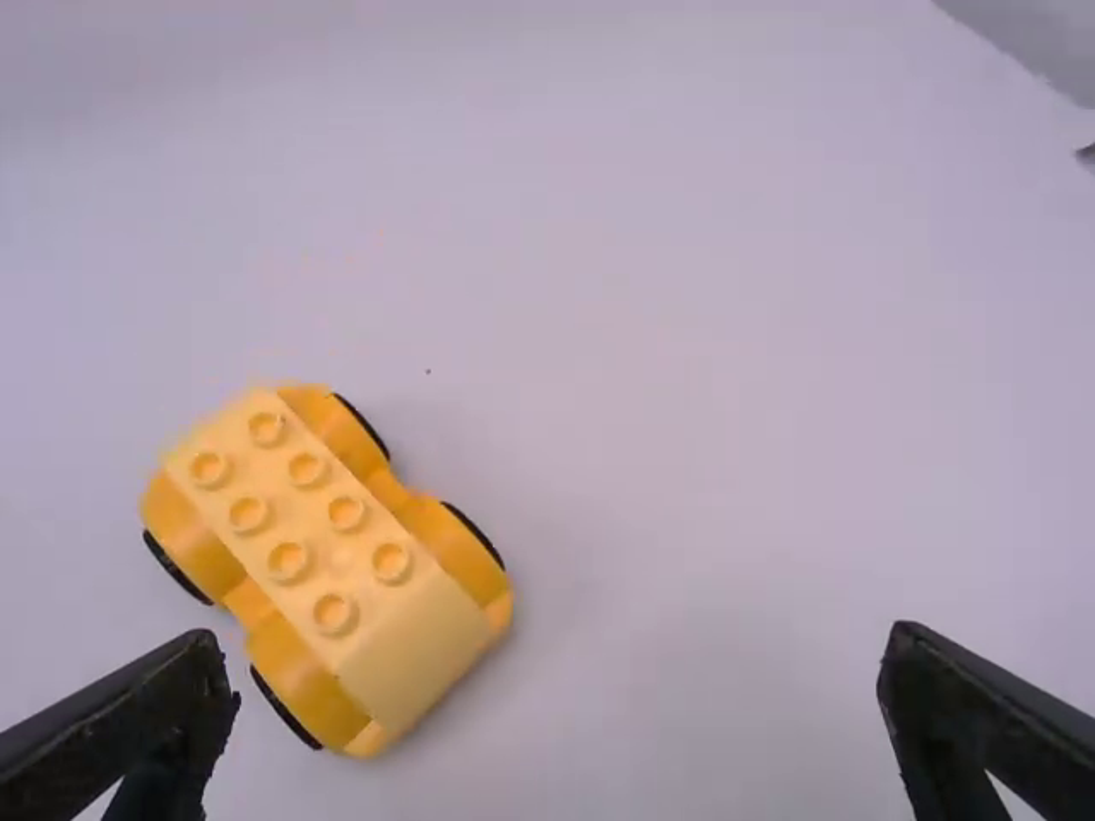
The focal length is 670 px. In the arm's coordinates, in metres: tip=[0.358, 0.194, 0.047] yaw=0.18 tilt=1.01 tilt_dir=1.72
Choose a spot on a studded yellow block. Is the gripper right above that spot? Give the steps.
Studded yellow block: pixel (366, 594)
Going straight down, the gripper lands at: (542, 737)
Offset right in the picture ~ -0.039 m
Offset up in the picture ~ 0.024 m
Picture right, in the arm's axes = (cos(yaw), sin(yaw)) = (cos(0.18), sin(0.18)) = (0.984, 0.179)
Picture up, in the arm's axes = (-sin(yaw), cos(yaw)) = (-0.179, 0.984)
Move = offset right * picture right + offset up * picture up = -0.039 * (0.984, 0.179) + 0.024 * (-0.179, 0.984) = (-0.043, 0.017) m
New position = tip + move = (0.358, 0.194) + (-0.043, 0.017) = (0.315, 0.211) m
Length of the move = sqrt((-0.043)**2 + 0.017**2) = 0.046 m
Lined up (within 0.02 m)? 0.046 >= 0.02, so no
